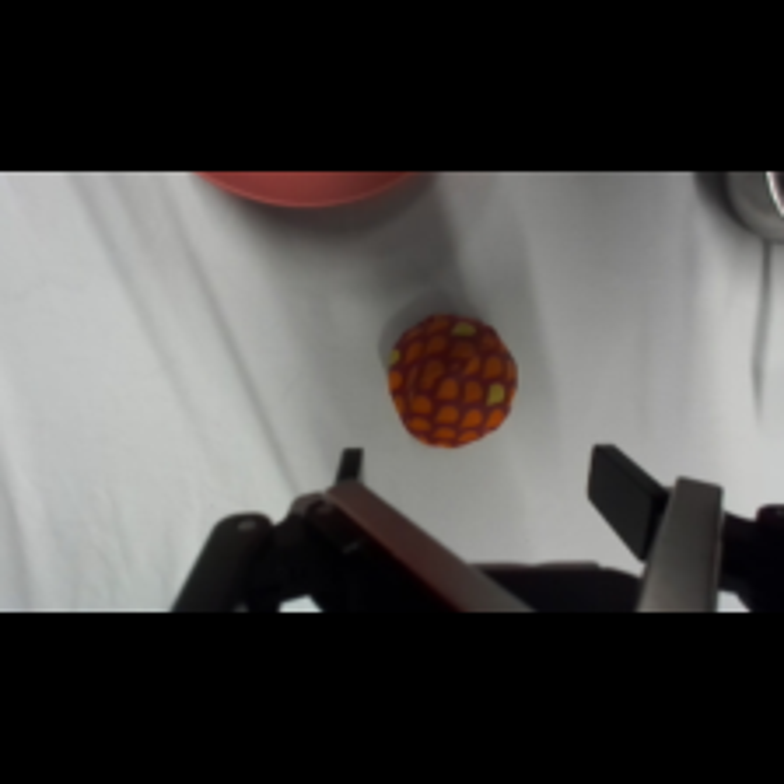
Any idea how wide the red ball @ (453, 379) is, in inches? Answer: 3 inches
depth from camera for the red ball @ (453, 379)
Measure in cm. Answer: 22 centimeters
